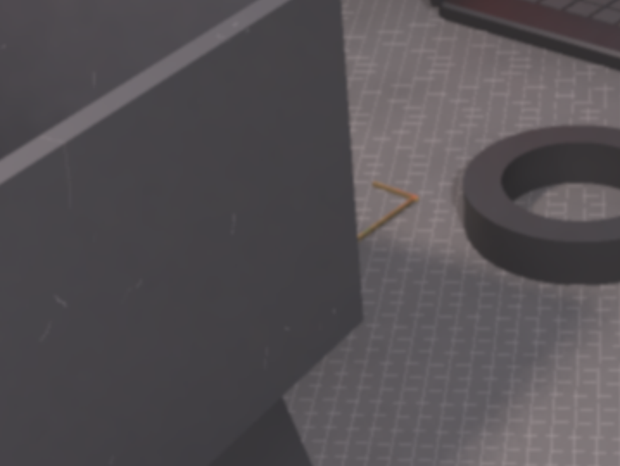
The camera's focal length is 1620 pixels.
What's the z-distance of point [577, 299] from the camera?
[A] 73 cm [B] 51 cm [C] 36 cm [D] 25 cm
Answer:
A
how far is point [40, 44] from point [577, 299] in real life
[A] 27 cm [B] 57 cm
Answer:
A
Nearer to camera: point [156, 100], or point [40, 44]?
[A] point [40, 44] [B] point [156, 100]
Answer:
B
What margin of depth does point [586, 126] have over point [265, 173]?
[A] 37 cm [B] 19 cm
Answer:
B
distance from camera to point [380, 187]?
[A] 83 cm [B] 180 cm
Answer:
A
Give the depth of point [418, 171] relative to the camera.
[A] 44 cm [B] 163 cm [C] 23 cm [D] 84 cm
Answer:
D
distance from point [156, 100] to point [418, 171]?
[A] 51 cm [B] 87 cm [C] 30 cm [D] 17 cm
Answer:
C
